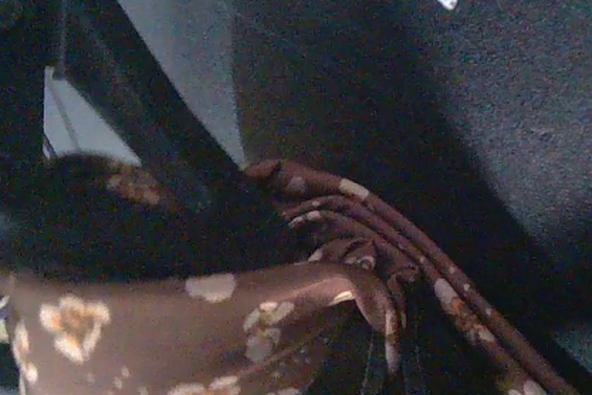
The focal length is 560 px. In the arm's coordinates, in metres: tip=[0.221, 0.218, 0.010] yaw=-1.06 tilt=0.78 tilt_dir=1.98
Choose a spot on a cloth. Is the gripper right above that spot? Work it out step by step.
Cloth: at (152, 372)
Spot straight below the gripper: (395, 333)
Gap right in the image ≈ -0.013 m
Gap up in the image ≈ 0.007 m (as if seen from straight overhead; perspective puts the point's pixel below the landing spot)
Image right, in the arm's axes = (cos(yaw), sin(yaw)) = (cos(-1.06), sin(-1.06)) = (0.489, -0.872)
Image up, in the arm's axes = (-sin(yaw), cos(yaw)) = (0.872, 0.489)
Move = gap right × image right + gap up × image up = -0.013 × (0.489, -0.872) + 0.007 × (0.872, 0.489) = (0.000, 0.015) m
Goal = tip + move = (0.221, 0.218) + (0.000, 0.015) = (0.221, 0.233) m
Length of the move = √(0.000² + 0.015²) = 0.015 m
Lined up (within 0.02 m)? 0.015 < 0.02, so yes
